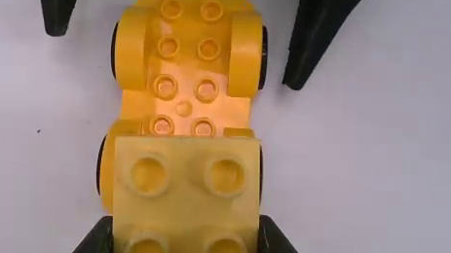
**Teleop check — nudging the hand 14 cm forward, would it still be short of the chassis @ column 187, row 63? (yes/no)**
No

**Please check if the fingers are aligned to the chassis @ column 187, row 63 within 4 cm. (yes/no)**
Yes

